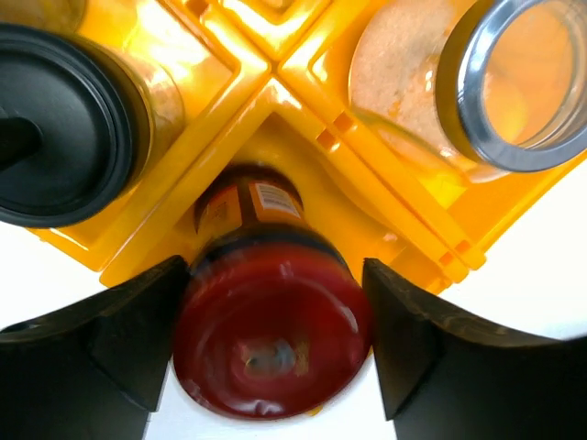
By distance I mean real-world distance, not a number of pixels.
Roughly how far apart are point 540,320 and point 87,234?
1.134 ft

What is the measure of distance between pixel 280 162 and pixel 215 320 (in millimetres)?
147

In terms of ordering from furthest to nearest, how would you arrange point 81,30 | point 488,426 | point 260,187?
point 81,30 > point 260,187 > point 488,426

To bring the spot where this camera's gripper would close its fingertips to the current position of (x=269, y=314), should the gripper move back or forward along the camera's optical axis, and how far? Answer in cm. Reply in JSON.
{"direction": "back", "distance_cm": 4.9}

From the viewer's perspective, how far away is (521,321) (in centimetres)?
30.1

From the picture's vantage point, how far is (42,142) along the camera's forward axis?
10.7 cm

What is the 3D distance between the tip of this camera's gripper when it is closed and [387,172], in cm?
6.4

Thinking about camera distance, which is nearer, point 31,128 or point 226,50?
point 31,128

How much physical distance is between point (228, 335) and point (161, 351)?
0.116 feet

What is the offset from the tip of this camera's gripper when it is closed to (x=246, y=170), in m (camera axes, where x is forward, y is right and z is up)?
(0.062, -0.018, 0.048)

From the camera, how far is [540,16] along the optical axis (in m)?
0.126

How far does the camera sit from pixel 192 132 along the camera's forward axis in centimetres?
14.4

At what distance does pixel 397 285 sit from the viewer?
0.109m

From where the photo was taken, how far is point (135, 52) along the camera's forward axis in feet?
0.652

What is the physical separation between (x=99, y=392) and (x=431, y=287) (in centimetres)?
20.0

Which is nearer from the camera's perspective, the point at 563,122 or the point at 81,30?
the point at 563,122

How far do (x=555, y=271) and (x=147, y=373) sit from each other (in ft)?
1.035

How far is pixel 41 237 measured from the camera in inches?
5.95

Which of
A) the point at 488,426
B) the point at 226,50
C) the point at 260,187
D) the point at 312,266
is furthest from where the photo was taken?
the point at 260,187

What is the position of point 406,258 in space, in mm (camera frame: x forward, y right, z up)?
(251, 84, -25)

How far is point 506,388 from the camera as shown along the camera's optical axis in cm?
5.3

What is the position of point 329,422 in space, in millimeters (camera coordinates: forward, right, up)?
(312, 38, -174)

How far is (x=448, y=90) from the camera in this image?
0.419ft

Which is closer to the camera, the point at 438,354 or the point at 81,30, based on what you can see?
the point at 438,354

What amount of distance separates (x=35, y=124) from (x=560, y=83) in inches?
7.22

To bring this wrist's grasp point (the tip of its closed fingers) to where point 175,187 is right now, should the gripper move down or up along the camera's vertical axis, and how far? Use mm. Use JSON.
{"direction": "up", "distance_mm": 32}

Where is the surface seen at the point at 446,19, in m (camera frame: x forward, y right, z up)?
(0.192, 0.086, 0.110)
